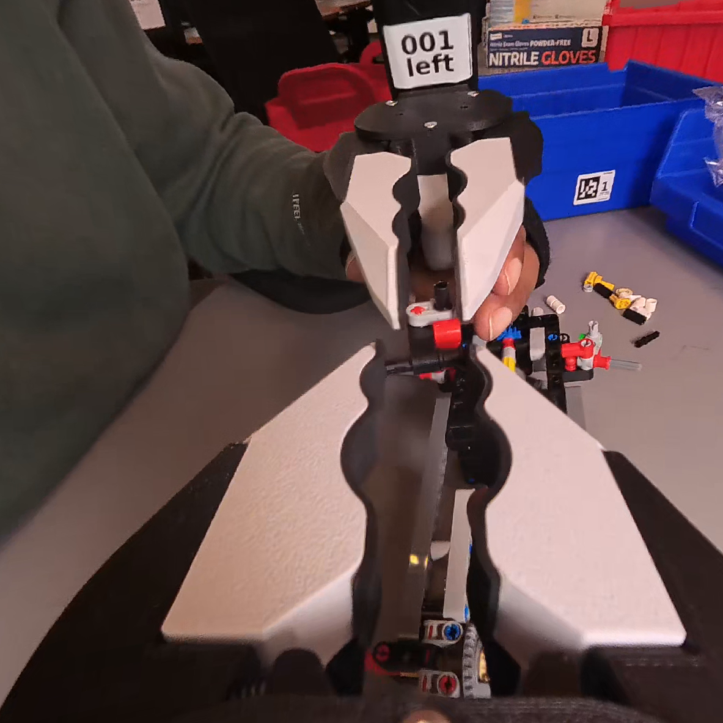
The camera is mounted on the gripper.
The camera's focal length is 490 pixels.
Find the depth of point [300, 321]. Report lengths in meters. 0.415 m
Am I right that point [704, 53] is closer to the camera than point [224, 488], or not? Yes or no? No
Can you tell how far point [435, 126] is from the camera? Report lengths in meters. 0.221 m
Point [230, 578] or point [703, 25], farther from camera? Point [703, 25]
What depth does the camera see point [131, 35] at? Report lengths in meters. 0.369 m
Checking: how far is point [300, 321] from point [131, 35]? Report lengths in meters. 0.215 m
